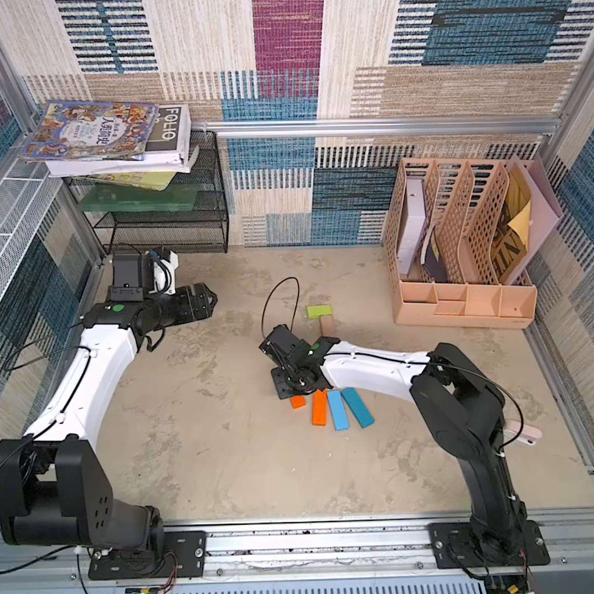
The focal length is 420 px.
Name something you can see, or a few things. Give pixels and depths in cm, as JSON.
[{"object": "green block", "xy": [314, 311], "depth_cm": 108.8}, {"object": "green folder on shelf", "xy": [100, 197], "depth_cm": 101.2}, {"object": "black wire mesh shelf", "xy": [196, 230], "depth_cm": 121.4}, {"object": "colourful illustrated book", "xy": [96, 132], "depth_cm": 82.6}, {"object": "yellow paper in organizer", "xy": [521, 223], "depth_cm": 91.8}]
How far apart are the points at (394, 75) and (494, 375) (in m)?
0.705
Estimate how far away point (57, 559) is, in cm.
76.0
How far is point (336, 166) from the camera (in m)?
1.072
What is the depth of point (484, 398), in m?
0.549
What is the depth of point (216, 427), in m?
0.908
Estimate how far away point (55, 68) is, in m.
0.858
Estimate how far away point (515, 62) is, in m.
0.870
